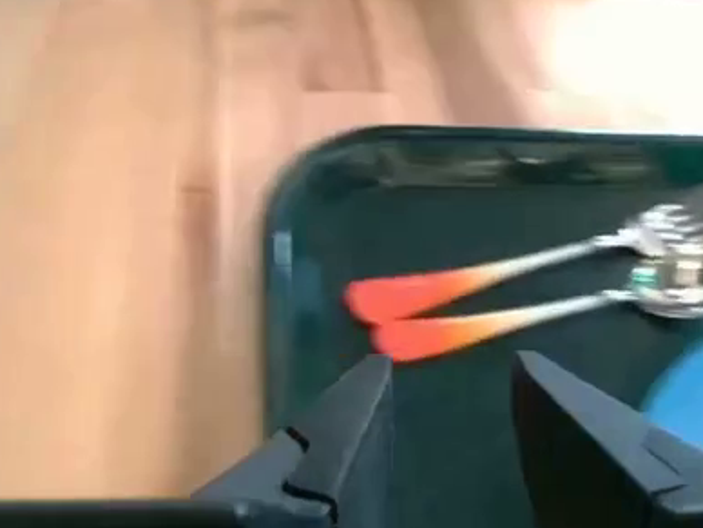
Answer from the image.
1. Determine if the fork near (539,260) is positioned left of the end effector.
no
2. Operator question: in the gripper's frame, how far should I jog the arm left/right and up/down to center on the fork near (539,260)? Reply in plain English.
The sideways and vertical offset from the gripper's axis to the fork near (539,260) is 5.1 cm to the right and 3.2 cm down.
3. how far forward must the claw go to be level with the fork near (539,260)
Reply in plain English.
The gripper's remaining advance to be level with the fork near (539,260) is 15.8 cm.
